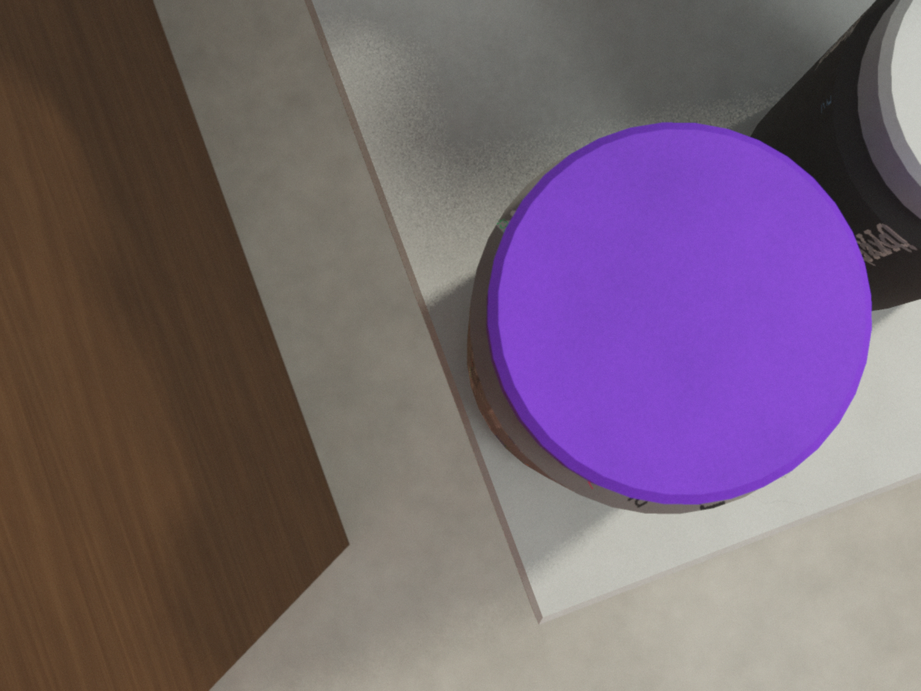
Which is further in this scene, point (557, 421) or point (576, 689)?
point (576, 689)

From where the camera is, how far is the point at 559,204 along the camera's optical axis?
20.2 centimetres

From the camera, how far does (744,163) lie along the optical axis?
0.665 ft

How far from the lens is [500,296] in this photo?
201 millimetres

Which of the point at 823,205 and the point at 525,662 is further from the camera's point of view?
the point at 525,662

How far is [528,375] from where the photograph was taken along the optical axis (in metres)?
0.199

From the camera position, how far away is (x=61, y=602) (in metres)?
0.368

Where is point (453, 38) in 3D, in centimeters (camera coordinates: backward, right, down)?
(-32.5, -0.2, -9.7)

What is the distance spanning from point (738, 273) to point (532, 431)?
0.051 meters

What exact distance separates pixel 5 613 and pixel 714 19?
0.960 ft

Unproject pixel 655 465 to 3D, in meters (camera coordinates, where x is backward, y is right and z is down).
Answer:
(-0.198, 0.038, 0.023)

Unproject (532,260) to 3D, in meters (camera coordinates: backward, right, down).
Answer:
(-0.201, 0.014, -0.017)

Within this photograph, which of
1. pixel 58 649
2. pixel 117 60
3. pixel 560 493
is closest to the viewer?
pixel 560 493

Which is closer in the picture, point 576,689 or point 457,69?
point 457,69

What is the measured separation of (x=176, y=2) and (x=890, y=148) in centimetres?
109.8

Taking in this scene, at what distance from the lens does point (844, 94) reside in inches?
9.14

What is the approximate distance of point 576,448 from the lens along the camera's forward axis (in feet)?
0.650

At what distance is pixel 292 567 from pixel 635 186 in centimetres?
63.2

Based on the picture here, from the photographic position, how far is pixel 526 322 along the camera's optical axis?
7.88 inches

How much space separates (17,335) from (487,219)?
0.215 metres

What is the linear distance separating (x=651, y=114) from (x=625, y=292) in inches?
5.53

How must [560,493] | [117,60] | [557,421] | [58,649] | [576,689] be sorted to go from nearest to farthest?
[557,421] < [560,493] < [58,649] < [117,60] < [576,689]

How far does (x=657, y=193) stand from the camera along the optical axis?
0.202 metres
